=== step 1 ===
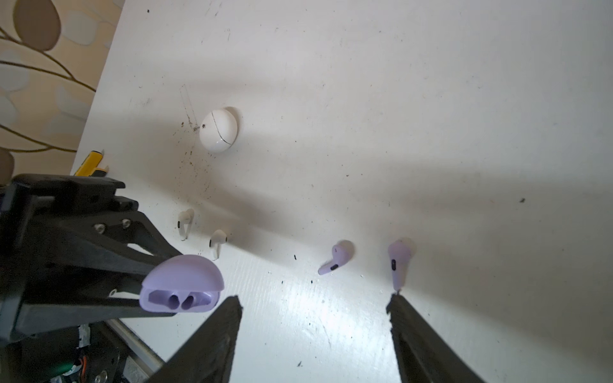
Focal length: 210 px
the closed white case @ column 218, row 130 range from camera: 25 cm
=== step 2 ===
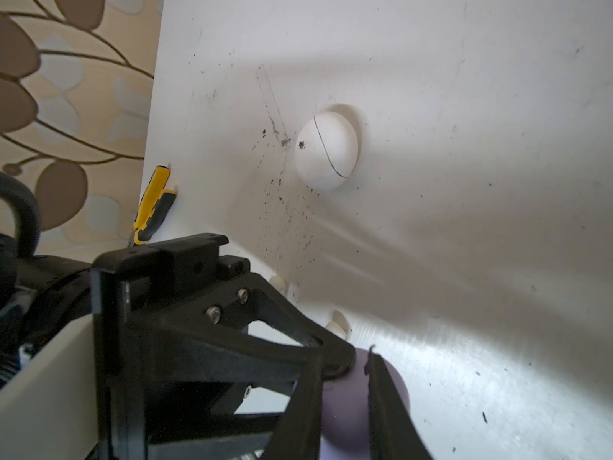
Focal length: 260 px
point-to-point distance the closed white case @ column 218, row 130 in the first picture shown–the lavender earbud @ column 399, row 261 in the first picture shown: 22 cm
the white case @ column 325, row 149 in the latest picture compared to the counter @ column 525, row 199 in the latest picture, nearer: The counter
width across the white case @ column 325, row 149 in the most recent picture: 5 cm
